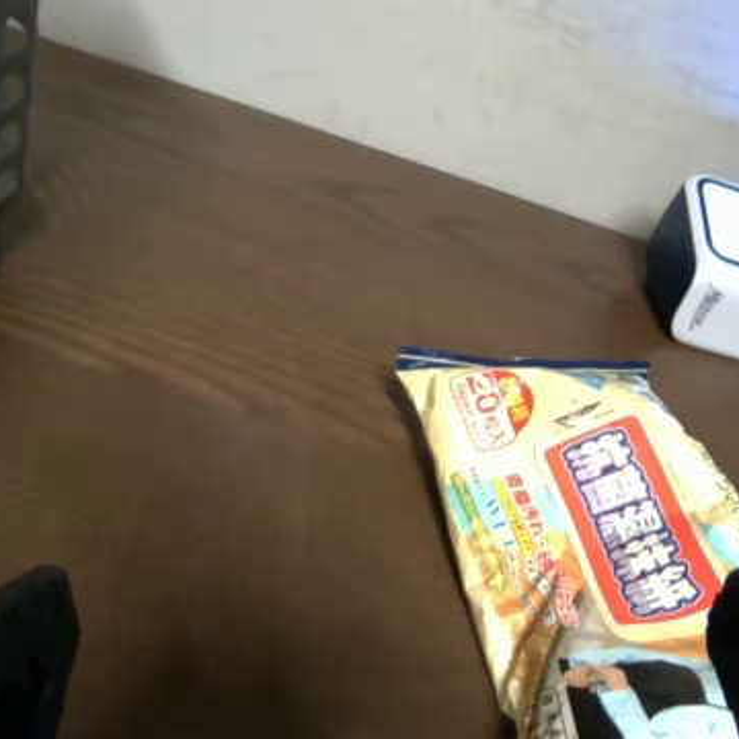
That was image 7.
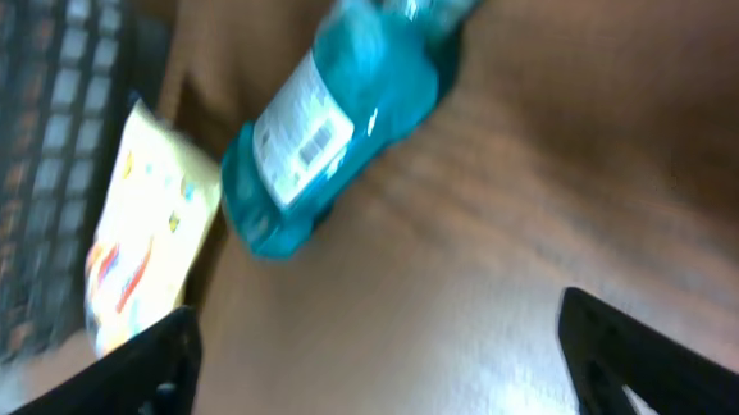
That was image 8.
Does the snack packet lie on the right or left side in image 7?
Right.
